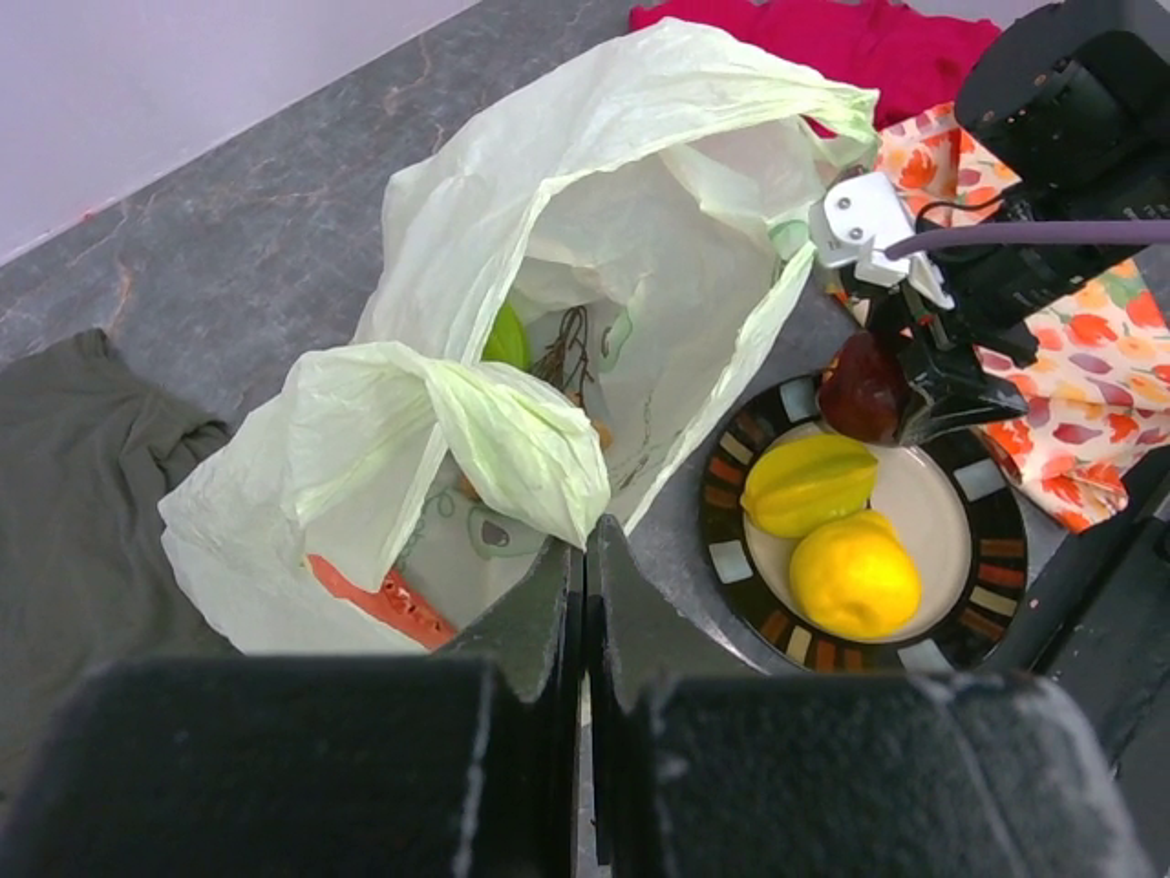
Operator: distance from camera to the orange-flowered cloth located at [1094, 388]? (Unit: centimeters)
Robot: 51.3 centimeters.
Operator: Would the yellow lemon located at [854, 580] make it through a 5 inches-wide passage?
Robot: Yes.
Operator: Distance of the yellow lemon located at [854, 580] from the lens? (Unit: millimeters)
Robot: 417 millimeters.
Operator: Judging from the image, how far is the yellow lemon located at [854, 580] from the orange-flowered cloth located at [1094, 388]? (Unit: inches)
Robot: 10.2 inches.
